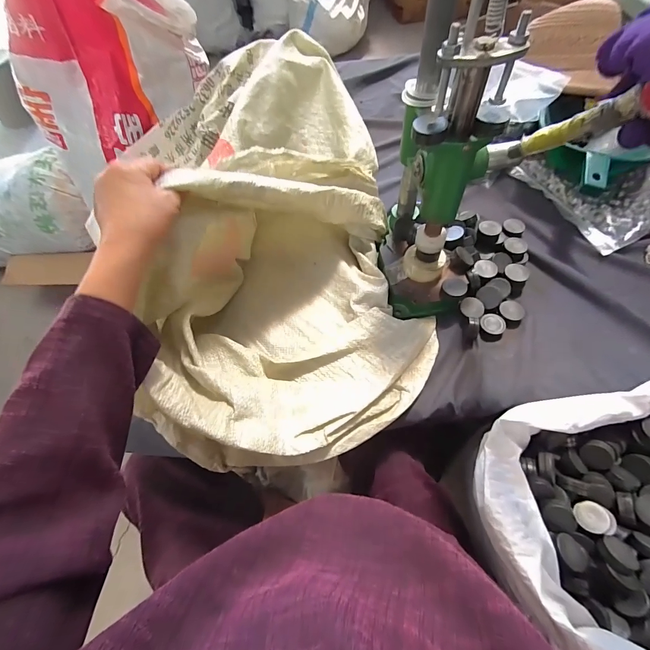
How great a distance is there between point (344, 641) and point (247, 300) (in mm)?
428

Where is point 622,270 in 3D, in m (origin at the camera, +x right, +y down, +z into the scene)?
(0.440, -0.080, 0.496)

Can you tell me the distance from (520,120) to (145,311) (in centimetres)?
65.4

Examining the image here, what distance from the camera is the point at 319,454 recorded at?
0.388 m

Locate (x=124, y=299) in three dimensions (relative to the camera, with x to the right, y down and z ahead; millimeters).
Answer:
(-178, -23, 297)

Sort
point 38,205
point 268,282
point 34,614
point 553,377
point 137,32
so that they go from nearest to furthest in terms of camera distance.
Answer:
point 34,614
point 553,377
point 268,282
point 137,32
point 38,205

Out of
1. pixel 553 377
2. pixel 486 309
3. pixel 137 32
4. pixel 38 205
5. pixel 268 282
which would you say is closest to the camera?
pixel 553 377

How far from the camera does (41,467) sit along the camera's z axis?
236 mm

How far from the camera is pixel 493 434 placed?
0.385 meters

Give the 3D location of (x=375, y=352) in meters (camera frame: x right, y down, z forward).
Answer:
(0.067, 0.035, 0.439)

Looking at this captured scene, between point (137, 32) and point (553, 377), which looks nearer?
point (553, 377)

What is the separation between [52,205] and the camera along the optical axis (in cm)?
105.9

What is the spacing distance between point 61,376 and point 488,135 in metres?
0.428

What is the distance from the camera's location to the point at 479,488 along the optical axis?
1.206ft

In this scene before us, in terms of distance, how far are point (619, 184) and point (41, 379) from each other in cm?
79.4

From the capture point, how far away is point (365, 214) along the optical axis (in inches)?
19.64

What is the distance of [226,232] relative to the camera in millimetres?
508

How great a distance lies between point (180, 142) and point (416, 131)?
521mm

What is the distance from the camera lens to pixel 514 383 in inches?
16.53

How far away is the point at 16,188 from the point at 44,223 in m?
0.145

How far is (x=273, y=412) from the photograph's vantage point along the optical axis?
1.253 ft

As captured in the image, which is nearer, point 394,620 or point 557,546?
point 394,620

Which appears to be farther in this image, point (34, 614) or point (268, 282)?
point (268, 282)
